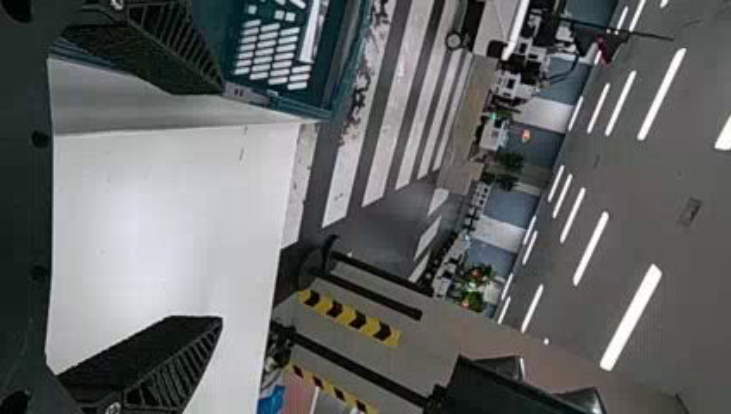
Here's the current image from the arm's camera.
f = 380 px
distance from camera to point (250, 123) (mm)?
476 millimeters
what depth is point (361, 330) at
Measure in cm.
257.9 centimeters
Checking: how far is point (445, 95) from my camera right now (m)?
4.982 meters
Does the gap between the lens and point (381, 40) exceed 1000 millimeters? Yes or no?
yes
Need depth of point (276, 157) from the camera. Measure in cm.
61.6 centimeters
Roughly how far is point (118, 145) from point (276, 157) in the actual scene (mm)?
272 millimeters
